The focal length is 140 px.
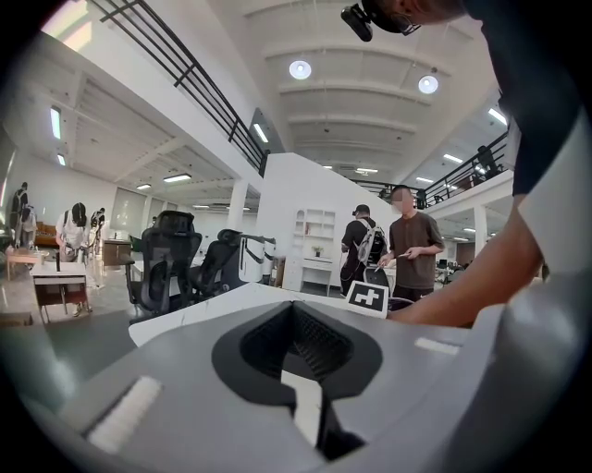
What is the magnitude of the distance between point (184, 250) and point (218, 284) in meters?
0.758

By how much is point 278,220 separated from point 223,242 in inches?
90.02

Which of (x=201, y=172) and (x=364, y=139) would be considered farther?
(x=364, y=139)

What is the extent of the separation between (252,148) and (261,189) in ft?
3.958

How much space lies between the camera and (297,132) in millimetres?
5534

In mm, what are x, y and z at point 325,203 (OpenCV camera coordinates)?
(741, -800, 3445)

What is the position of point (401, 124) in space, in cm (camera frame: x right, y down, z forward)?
(410.3, -431.1, 375.9)

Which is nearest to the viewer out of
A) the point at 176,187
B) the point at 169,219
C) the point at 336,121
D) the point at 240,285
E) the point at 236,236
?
the point at 169,219

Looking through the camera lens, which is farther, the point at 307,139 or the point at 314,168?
the point at 307,139

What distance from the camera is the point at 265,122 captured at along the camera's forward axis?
4.159 meters

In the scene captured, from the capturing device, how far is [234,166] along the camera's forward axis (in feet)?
8.315

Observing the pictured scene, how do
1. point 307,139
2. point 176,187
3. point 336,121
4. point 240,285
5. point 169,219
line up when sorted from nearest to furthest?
point 169,219 → point 240,285 → point 176,187 → point 336,121 → point 307,139

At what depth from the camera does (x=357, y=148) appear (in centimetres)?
576.2

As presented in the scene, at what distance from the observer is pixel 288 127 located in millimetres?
5125

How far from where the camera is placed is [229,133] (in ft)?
7.888

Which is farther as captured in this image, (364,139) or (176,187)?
(364,139)

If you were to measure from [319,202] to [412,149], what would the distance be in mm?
5440

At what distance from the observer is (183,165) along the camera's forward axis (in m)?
2.511

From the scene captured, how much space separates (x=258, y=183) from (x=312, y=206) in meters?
1.575

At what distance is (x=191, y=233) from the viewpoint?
0.959 m

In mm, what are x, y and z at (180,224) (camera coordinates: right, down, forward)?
(-842, -82, 854)

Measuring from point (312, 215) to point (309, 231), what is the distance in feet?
1.329

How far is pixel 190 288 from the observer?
3.526 feet
